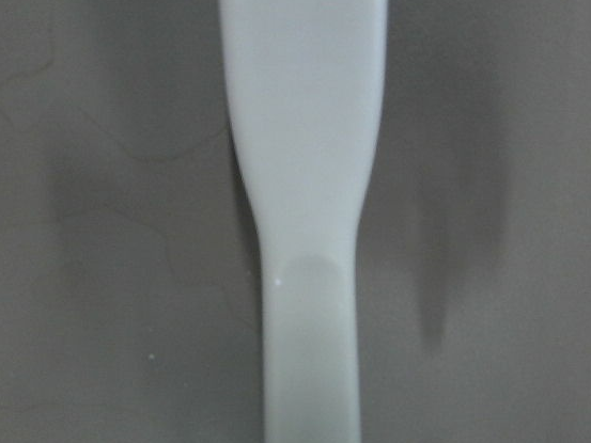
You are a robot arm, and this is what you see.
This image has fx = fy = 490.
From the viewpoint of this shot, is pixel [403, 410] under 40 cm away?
Yes

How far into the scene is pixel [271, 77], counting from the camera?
11.3 cm

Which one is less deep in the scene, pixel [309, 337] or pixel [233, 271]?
Pixel [309, 337]

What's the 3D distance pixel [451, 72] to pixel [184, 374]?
14.7 cm

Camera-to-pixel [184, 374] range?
19.0 cm

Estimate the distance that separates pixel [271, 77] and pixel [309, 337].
6.2 cm

